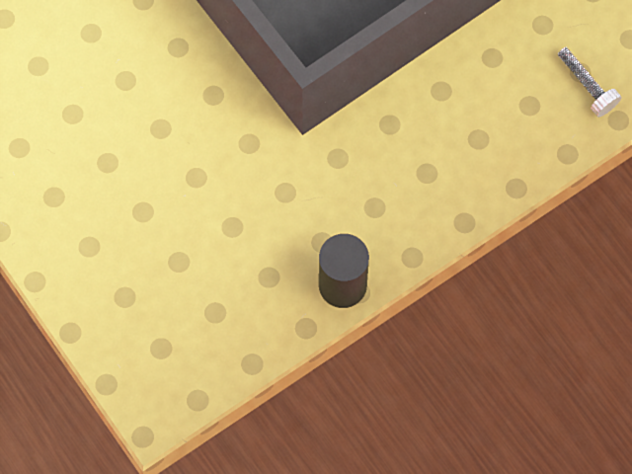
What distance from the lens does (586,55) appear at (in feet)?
5.195

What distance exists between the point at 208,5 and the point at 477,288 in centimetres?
87.2

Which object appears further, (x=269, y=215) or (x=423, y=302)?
(x=423, y=302)

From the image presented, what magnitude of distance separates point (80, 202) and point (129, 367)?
11.0cm

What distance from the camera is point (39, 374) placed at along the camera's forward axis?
93.11 inches

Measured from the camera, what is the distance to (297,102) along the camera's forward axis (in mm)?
1524

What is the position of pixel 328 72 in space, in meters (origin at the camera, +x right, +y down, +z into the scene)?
(0.007, -0.098, 1.500)

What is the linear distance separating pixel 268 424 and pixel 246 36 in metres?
0.866

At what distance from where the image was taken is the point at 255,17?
150.9cm

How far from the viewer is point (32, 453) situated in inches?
92.12

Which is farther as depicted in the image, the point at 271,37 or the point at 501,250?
the point at 501,250

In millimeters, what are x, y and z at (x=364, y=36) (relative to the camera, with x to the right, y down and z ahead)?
(29, -120, 1506)

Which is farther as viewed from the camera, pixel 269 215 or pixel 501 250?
pixel 501 250

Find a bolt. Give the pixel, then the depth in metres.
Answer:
[591,85], 1.564 metres

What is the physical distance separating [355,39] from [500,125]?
0.121 meters

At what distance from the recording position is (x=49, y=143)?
156.3 centimetres

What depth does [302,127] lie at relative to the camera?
61.15 inches

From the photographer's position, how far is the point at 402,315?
2.386m
